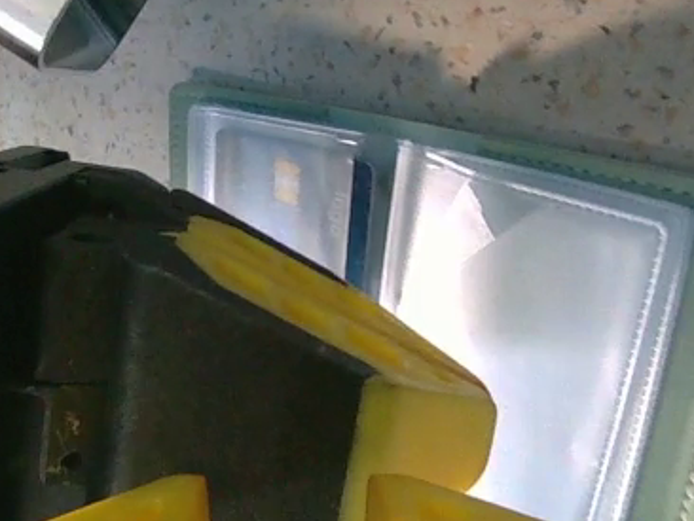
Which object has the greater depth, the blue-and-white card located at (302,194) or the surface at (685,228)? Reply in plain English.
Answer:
Of the blue-and-white card located at (302,194) and the surface at (685,228), the one with the larger depth is the blue-and-white card located at (302,194).
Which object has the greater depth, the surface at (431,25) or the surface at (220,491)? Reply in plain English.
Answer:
Of the surface at (431,25) and the surface at (220,491), the one with the larger depth is the surface at (431,25).
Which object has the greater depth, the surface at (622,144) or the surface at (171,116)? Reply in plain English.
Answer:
Of the surface at (622,144) and the surface at (171,116), the one with the larger depth is the surface at (171,116).
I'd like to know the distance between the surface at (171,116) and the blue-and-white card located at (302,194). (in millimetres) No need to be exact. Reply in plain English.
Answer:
Measured point to point, the surface at (171,116) and the blue-and-white card located at (302,194) are 67 millimeters apart.
